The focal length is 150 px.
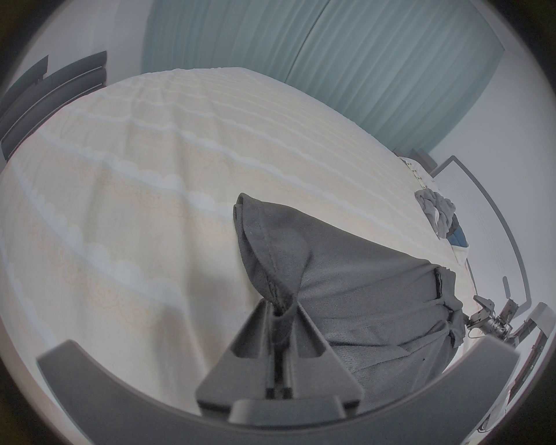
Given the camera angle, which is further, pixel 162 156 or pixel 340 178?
pixel 340 178

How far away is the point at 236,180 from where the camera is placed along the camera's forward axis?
0.464 ft

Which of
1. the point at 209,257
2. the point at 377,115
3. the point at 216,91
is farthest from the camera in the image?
the point at 377,115

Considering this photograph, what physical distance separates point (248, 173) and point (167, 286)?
0.12m

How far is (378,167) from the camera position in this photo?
418mm

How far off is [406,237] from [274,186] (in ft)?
0.93

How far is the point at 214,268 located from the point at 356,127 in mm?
1075

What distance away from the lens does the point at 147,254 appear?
7.7 centimetres

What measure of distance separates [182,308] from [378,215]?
0.942ft

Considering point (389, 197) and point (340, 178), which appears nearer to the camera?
point (340, 178)

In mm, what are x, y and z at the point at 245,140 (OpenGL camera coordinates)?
(-42, 112, -186)

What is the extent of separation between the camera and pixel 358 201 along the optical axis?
0.735 feet

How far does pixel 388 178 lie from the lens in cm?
41.1

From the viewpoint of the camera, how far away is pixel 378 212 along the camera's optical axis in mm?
237

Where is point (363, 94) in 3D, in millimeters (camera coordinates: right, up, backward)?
(738, 1094, -925)

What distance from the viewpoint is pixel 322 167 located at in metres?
0.23

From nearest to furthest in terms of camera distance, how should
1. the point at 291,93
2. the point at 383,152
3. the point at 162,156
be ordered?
the point at 162,156
the point at 291,93
the point at 383,152

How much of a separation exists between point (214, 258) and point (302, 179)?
144 millimetres

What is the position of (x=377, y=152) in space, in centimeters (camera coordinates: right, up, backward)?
(47.8, 33.8, -59.6)

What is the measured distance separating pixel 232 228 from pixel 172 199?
0.175 feet

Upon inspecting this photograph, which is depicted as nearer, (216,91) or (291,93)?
(216,91)

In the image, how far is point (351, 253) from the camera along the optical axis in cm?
15.9

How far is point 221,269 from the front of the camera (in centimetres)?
9.5
